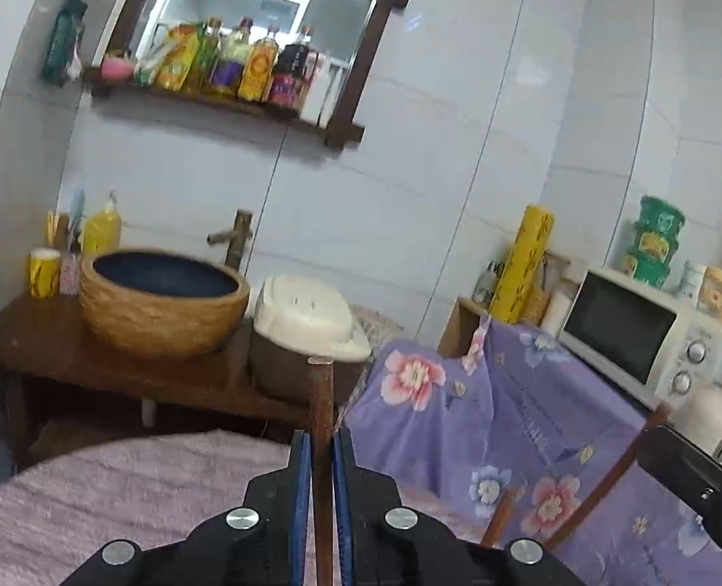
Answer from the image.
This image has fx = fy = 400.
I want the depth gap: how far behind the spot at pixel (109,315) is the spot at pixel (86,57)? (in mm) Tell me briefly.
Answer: Approximately 101 mm.
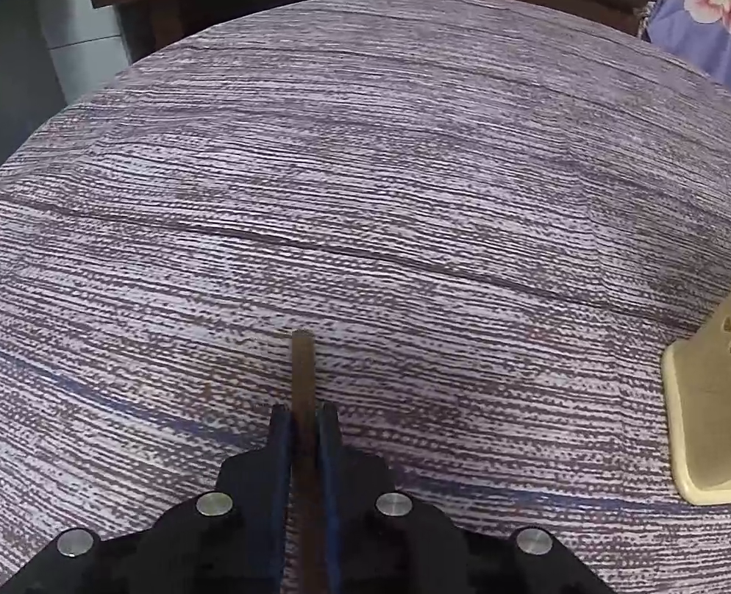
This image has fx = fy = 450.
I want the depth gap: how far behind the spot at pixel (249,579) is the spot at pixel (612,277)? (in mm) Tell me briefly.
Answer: Approximately 106 mm.
